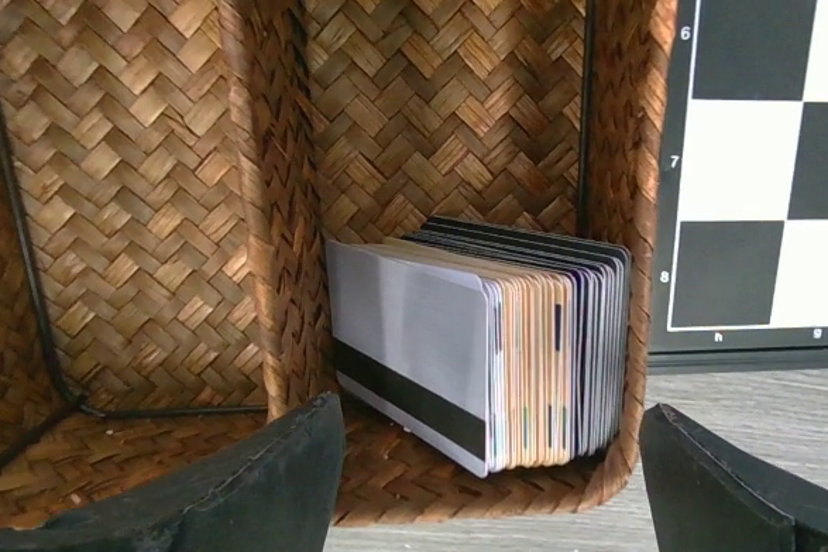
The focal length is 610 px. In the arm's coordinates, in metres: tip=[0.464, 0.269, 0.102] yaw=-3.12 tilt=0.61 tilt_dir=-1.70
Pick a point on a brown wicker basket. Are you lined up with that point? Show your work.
Brown wicker basket: pixel (335, 156)
Going straight down, the gripper lands at: (486, 392)
Error right in the image ~ -0.046 m
Error up in the image ~ 0.061 m
Image right, in the arm's axes = (cos(yaw), sin(yaw)) = (cos(-3.12), sin(-3.12)) = (-1.000, -0.022)
Image up, in the arm's axes = (-sin(yaw), cos(yaw)) = (0.022, -1.000)
Move = error right * image right + error up * image up = -0.046 * (-1.000, -0.022) + 0.061 * (0.022, -1.000) = (0.047, -0.060) m
Goal = tip + move = (0.464, 0.269) + (0.047, -0.060) = (0.511, 0.209) m
Length of the move = sqrt(0.047**2 + (-0.060)**2) = 0.076 m
Lined up (within 0.02 m)? 0.076 >= 0.02, so no
